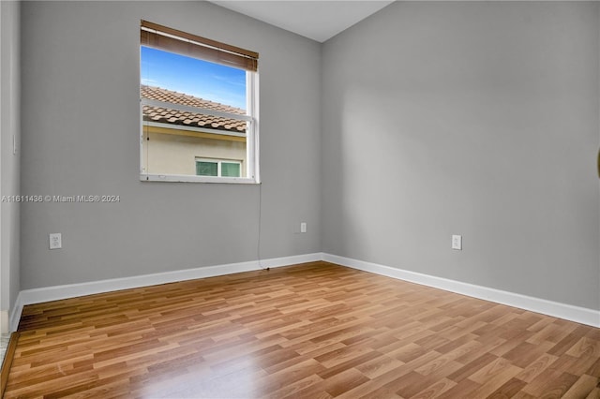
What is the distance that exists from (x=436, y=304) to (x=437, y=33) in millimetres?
2172

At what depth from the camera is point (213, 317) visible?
7.07ft

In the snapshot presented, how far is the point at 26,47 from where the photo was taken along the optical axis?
2412 mm

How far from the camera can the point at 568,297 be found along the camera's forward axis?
2.16 metres

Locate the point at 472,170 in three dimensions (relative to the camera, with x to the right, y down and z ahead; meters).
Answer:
(1.31, -0.22, 2.64)

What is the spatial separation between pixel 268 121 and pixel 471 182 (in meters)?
2.02

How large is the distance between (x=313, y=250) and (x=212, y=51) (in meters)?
2.33

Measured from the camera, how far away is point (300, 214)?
388cm

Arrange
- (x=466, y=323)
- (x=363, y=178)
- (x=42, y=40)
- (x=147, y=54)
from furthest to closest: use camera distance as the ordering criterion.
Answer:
1. (x=363, y=178)
2. (x=147, y=54)
3. (x=42, y=40)
4. (x=466, y=323)

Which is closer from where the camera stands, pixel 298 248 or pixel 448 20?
pixel 448 20

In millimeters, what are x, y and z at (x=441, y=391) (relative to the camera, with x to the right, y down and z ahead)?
(544, 743, 1344)

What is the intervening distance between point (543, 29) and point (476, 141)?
31.4 inches

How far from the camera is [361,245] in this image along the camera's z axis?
359 cm

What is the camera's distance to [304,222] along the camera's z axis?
391 centimetres

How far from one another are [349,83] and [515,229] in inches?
85.8

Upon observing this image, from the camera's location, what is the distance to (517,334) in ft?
6.30

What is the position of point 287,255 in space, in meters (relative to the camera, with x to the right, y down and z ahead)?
(-0.14, 0.60, 3.77)

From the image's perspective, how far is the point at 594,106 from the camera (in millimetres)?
2051

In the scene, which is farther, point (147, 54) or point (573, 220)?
point (147, 54)

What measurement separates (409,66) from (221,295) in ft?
8.29

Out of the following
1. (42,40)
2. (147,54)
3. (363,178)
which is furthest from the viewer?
(363,178)

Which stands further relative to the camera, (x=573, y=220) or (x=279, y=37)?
(x=279, y=37)

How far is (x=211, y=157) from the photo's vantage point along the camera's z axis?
3314 mm
